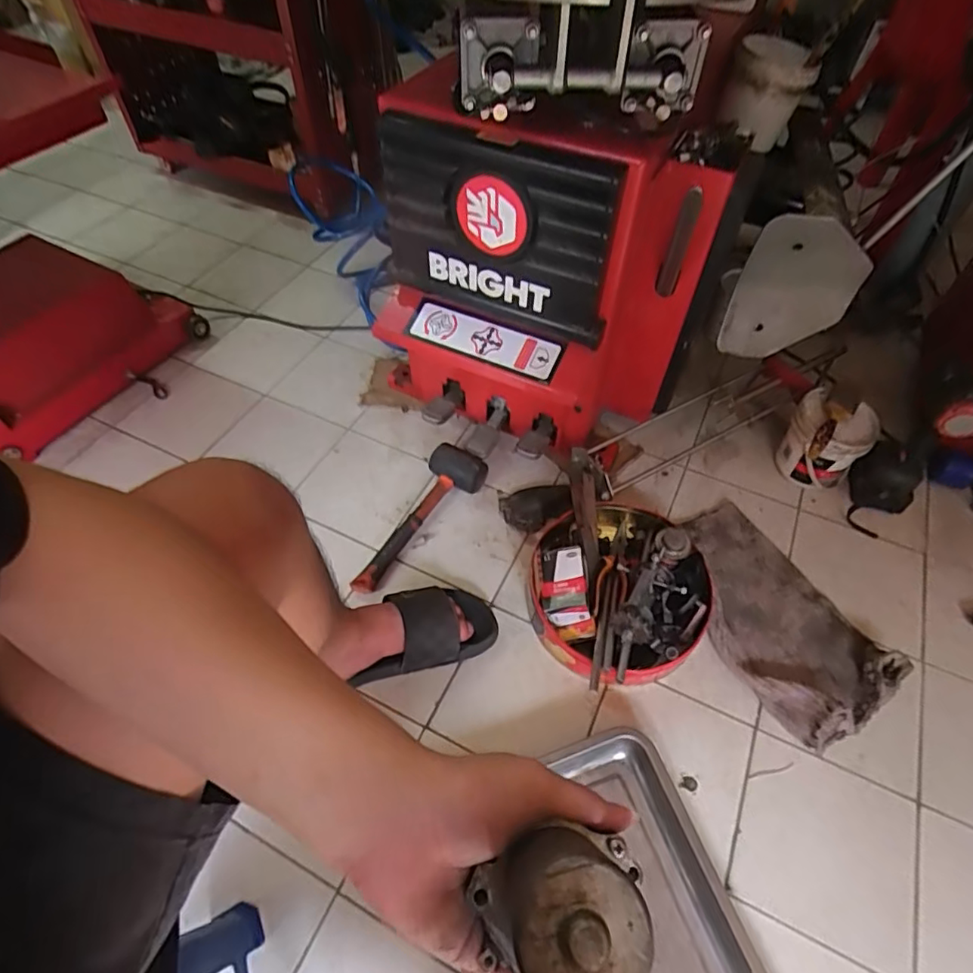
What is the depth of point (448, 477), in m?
0.886
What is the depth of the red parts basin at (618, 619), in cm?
82.8
